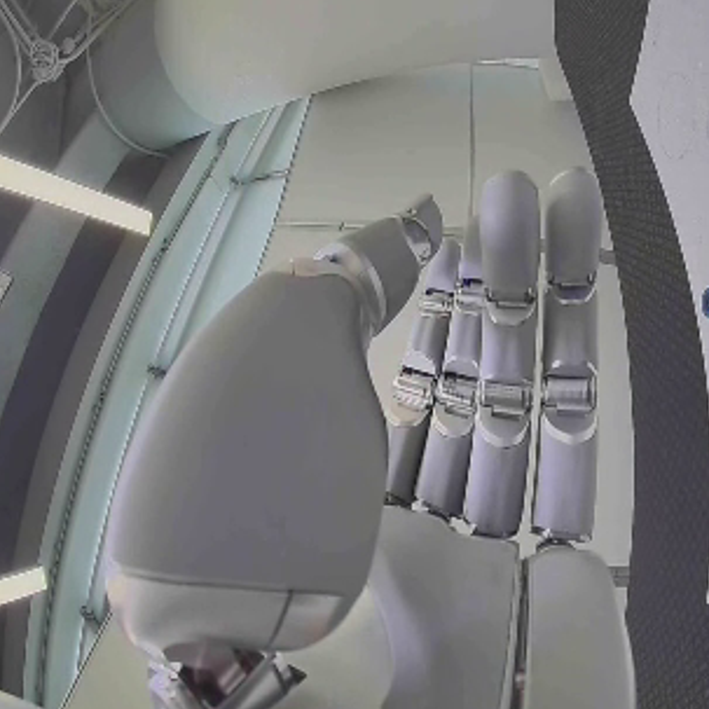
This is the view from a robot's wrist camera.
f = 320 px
Depth reading at the spot at pixel (391, 57)?

roughly 1.01 meters

Who's closer to the camera, the spot at pixel (522, 26) or the spot at pixel (632, 279)?

the spot at pixel (632, 279)

Could you estimate how much farther the spot at pixel (331, 118) is from the camera than the spot at pixel (120, 340)?

roughly 0.25 meters

At what distance from the camera does the spot at pixel (380, 162) appear?

roughly 1.37 meters

The spot at pixel (120, 340) and the spot at pixel (522, 26): distance?

roughly 2.06 meters

Quick one: depth of the spot at pixel (455, 120)?

roughly 1.32 meters

